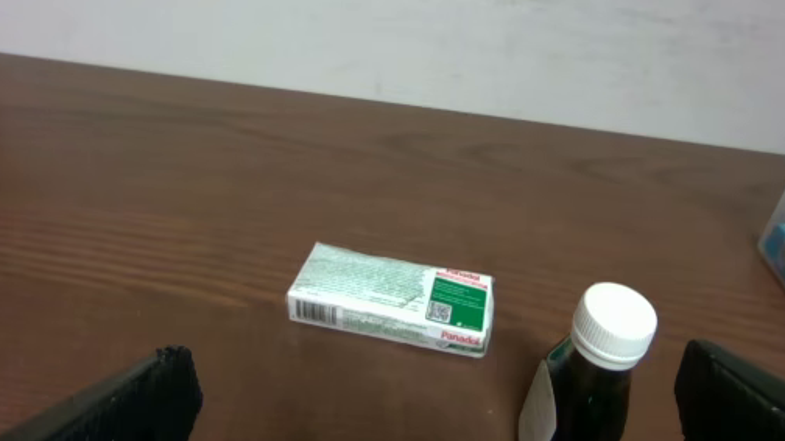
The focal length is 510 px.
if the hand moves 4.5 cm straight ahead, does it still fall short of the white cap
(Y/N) Y
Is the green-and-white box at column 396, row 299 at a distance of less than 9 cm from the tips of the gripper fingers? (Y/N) N
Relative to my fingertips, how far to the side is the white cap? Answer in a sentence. Seen from the wrist camera, the white cap is offset from the fingertips by 7.2 cm to the right.
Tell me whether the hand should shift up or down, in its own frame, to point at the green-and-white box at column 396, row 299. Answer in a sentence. In the end effector's frame, the vertical direction toward the green-and-white box at column 396, row 299 is down.
